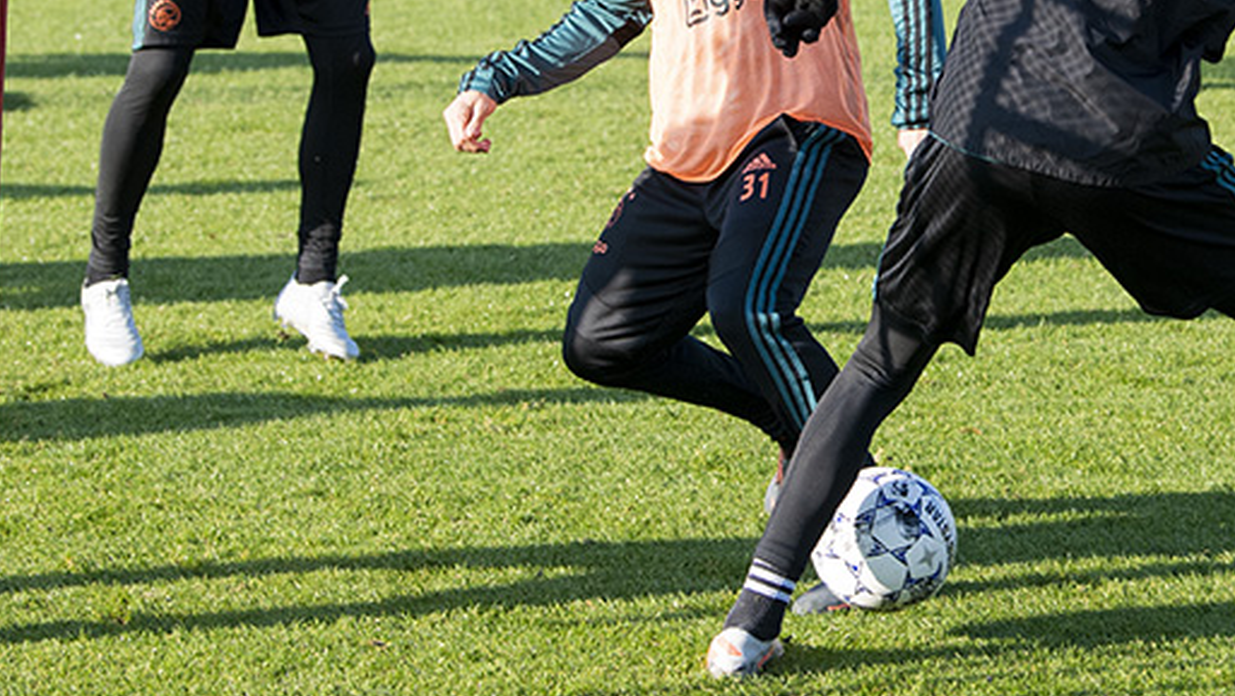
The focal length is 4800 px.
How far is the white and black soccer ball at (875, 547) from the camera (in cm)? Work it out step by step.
Edges: (924, 479), (851, 606)
True size ≈ 27.7 cm
Size in pixels = √((924 − 851)² + (606 − 479)²) = 146 px
Distance from the camera = focal length × true size ÷ size in pixels = 4800 × 27.7 ÷ 146 = 910.7 cm
